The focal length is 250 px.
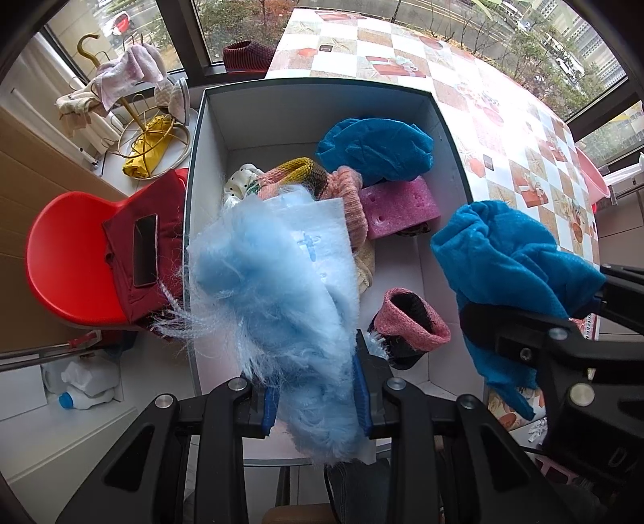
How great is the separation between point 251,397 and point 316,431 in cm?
2.9

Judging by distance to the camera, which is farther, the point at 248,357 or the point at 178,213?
the point at 178,213

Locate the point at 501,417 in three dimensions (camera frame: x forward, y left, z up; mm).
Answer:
(222, -252, -193)

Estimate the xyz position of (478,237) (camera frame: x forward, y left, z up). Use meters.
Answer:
(0.065, -0.051, 0.012)

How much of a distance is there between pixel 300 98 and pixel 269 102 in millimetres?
28

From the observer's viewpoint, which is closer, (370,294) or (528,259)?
(528,259)

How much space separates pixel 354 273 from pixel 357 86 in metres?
0.18

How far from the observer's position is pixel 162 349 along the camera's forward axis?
0.74 m

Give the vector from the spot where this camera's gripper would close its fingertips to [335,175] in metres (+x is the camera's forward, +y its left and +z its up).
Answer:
(0.033, -0.014, 0.105)

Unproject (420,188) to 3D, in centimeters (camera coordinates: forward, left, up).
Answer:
(19.8, -9.4, 7.8)

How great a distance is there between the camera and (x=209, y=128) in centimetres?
16.7

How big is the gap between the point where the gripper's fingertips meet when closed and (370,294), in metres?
0.12

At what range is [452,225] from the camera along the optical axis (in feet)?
0.27

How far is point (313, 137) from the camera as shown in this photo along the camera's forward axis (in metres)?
0.24

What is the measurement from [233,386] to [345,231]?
0.224 feet

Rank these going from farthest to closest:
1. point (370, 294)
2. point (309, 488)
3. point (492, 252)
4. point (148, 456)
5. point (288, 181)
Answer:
point (309, 488) → point (370, 294) → point (288, 181) → point (492, 252) → point (148, 456)

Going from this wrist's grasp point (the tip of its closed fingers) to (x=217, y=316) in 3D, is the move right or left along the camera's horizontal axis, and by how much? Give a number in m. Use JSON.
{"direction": "left", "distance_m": 0.030}

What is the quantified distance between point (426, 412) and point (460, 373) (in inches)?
6.18

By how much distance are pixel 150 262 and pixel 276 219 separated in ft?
1.70

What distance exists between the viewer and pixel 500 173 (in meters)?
0.27

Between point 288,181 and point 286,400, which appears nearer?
point 286,400

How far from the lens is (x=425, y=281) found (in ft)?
0.78

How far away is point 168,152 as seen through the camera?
793 millimetres

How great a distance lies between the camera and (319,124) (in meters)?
0.22

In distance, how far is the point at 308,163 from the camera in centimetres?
14.8

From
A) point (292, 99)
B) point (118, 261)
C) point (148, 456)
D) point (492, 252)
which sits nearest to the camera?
point (148, 456)

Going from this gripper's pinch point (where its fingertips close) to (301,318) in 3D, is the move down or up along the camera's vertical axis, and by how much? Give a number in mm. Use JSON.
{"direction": "up", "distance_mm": 22}
